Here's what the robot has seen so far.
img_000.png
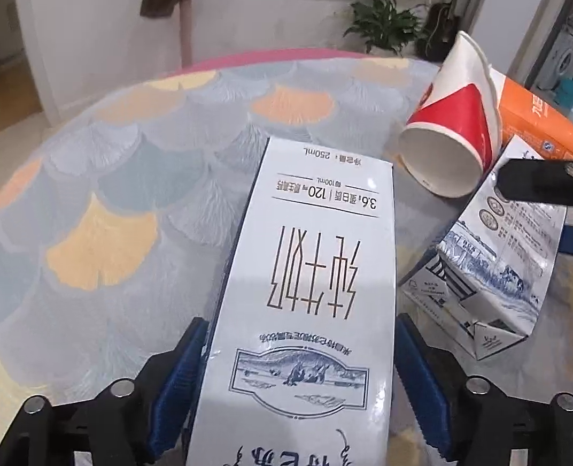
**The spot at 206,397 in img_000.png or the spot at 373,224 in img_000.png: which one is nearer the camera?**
the spot at 206,397 in img_000.png

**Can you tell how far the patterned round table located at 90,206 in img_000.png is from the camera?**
5.6 inches

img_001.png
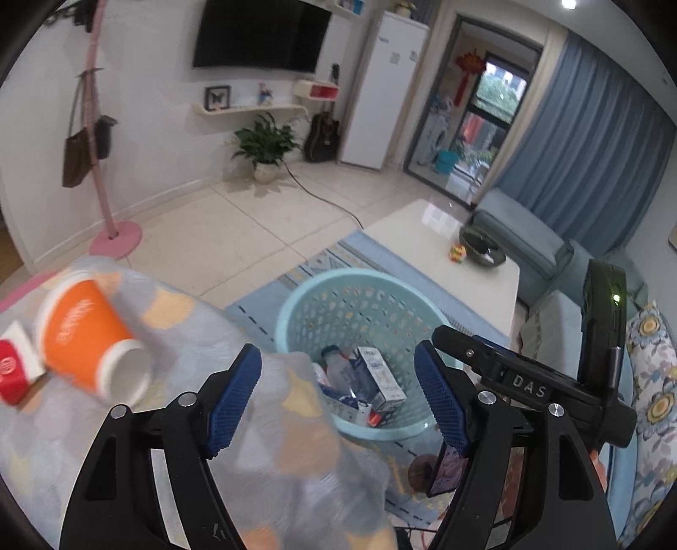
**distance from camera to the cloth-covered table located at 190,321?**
7.5 inches

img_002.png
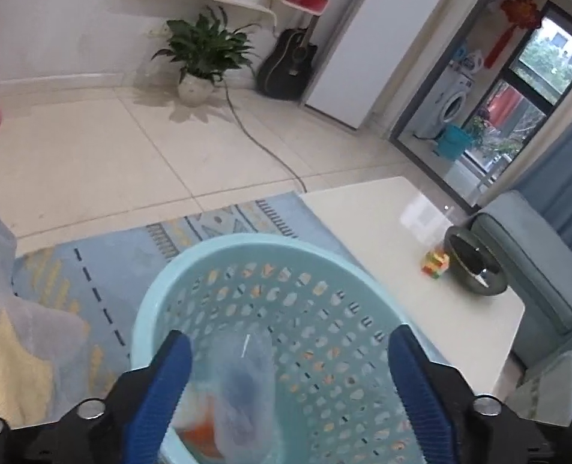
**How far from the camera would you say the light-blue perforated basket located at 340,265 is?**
13.9 inches

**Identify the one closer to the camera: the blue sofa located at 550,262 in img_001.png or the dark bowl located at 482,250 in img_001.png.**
the dark bowl

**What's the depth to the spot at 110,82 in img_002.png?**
63.1 inches

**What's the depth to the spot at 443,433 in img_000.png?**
2.4 inches

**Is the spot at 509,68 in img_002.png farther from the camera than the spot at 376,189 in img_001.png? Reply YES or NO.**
YES

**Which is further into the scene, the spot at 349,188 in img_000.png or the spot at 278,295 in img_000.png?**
the spot at 349,188 in img_000.png

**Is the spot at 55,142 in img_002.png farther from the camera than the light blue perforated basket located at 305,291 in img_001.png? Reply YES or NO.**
YES

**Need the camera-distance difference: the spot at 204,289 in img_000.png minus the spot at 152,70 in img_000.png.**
-48.6 inches

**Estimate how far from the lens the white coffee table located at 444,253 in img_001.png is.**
38.8 inches

